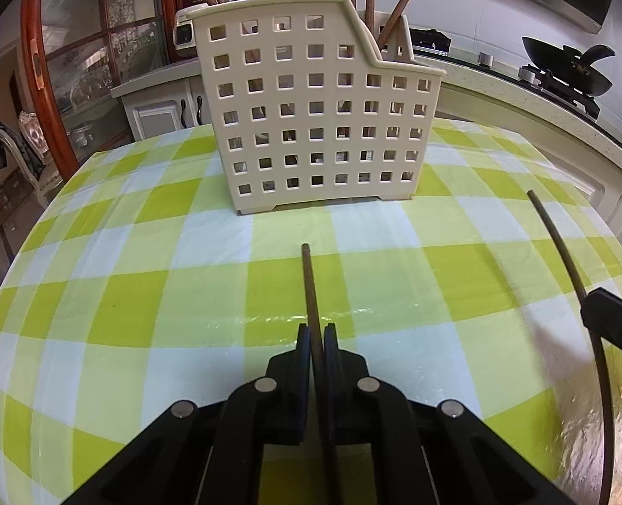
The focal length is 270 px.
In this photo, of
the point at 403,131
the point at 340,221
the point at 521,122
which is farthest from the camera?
the point at 521,122

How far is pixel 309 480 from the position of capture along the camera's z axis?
82 millimetres

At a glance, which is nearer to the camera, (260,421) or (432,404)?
(260,421)

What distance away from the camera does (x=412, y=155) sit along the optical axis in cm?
17.6

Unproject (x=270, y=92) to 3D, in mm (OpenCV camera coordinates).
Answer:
(-23, -90, 132)

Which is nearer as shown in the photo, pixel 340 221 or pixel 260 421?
pixel 260 421

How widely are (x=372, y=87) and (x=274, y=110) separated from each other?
0.191 ft

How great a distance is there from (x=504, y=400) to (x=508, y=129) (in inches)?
19.55

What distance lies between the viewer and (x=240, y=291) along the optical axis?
0.496 feet

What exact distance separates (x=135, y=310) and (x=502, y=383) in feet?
0.715

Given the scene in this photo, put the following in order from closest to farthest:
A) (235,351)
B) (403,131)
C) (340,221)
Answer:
(235,351) → (403,131) → (340,221)

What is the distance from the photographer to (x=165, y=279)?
0.519 ft

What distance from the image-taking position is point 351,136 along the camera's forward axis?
16.0 cm

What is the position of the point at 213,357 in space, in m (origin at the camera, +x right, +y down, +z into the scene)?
(-0.050, 0.053, 0.123)

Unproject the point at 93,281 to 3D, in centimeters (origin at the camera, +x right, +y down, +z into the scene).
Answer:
(-17.0, 1.9, 15.9)

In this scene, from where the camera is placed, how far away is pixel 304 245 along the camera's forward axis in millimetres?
172

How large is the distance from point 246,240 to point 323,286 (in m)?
0.064

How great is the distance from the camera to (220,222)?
0.193 meters

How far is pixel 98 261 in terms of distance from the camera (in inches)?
6.80

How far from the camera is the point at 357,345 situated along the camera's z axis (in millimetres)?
126

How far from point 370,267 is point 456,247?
2.64 inches

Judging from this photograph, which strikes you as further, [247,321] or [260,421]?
[247,321]
